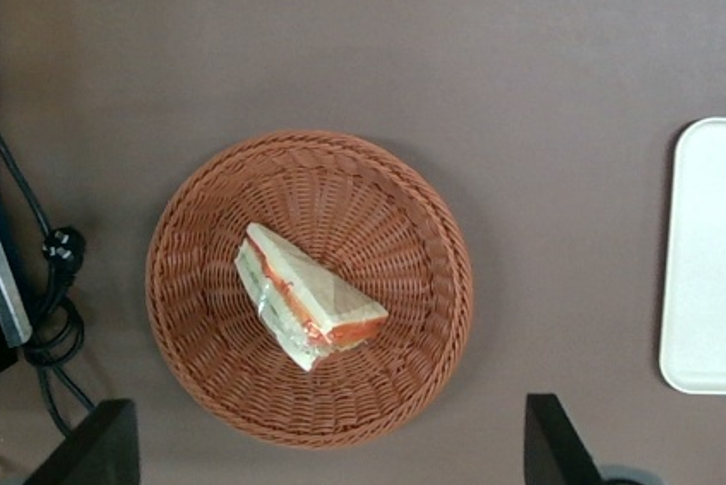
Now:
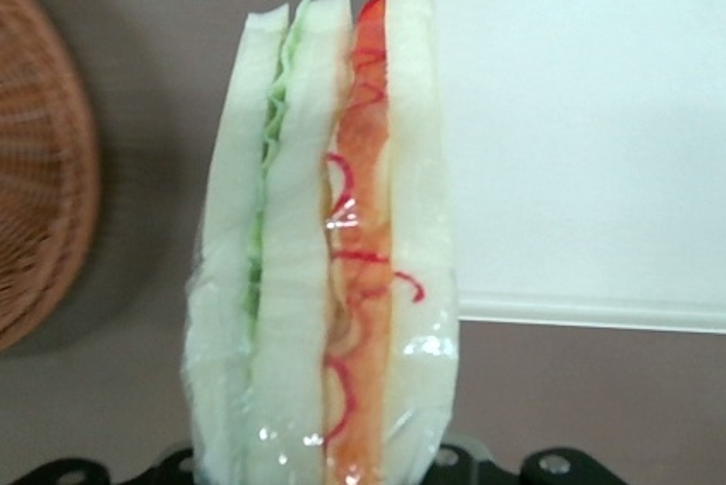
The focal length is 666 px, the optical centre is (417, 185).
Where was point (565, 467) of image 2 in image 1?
on the gripper
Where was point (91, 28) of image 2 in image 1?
[448, 200]
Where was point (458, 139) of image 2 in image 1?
[699, 265]
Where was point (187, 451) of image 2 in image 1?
on the gripper
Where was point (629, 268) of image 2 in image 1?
out of view
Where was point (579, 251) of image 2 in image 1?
out of view
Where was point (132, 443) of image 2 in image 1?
out of view
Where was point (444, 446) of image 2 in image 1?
on the gripper
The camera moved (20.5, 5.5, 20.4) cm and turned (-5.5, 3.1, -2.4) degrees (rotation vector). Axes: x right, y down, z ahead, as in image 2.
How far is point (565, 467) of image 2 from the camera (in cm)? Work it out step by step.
Match in image 1: it moves with the camera, so can't triangulate
Depth by eye ≈ 11.1 cm
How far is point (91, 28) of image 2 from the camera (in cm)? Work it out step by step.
Match in image 1: (448, 200)
Lens distortion: small
With the camera's turn undone = (448, 200) rotated by (5.5, -3.1, 2.4) degrees = (413, 137)
Parallax in x = 413 - 91 = 322 px
Pixels from centre = 413 - 417 = -4 px
Depth = (focal length · move right - pixels from centre · move ahead) / parallax = (666 · 20.5 - (-4) · 20.4) / 322 = (13653 - (-81.6)) / 322 = 13734.6 / 322 = 42.7 cm
